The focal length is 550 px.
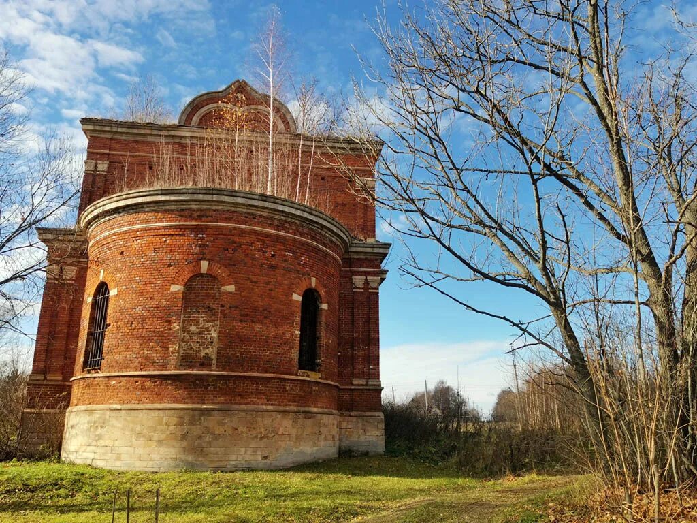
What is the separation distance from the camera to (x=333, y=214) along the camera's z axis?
69.4ft

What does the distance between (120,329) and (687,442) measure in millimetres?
12005

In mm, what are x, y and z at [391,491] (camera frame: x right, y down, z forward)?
(901, 4865, 11602)

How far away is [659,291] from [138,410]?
11.0 meters

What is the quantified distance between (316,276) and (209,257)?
10.2 feet

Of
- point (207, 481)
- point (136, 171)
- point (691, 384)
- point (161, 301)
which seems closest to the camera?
point (691, 384)

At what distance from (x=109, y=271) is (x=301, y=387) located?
234 inches

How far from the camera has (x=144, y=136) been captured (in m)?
21.1

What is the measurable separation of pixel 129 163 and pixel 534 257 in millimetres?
17396

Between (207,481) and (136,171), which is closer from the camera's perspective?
(207,481)

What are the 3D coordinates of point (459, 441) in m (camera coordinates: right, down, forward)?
(3.76, 6.13, 18.64)

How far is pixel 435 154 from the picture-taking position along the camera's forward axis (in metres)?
8.04

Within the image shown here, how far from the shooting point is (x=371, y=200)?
28.1ft

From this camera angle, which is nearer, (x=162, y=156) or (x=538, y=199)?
(x=538, y=199)

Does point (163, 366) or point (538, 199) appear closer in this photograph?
point (538, 199)

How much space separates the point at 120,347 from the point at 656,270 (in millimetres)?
11660

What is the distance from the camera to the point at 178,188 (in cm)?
1385

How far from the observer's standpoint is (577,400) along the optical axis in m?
7.74

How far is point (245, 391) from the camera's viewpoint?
1314 centimetres

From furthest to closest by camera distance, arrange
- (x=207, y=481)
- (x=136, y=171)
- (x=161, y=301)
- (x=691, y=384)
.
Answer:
(x=136, y=171) > (x=161, y=301) > (x=207, y=481) > (x=691, y=384)

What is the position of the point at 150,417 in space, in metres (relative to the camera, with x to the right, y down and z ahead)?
(-4.57, 3.59, 12.66)

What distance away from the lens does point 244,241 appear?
14008 mm

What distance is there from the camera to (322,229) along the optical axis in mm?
15758
